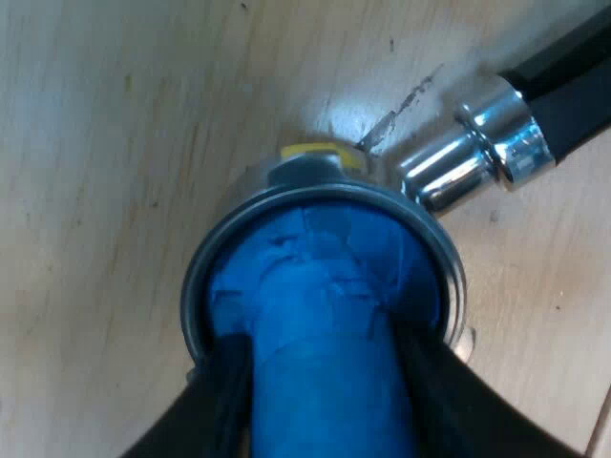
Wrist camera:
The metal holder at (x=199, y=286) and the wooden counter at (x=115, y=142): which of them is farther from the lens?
the wooden counter

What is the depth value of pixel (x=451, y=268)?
0.118 metres

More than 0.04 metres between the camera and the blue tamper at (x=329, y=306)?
yes

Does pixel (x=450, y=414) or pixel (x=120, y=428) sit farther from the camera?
pixel (x=120, y=428)

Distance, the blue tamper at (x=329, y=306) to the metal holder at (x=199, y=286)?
0.032 metres

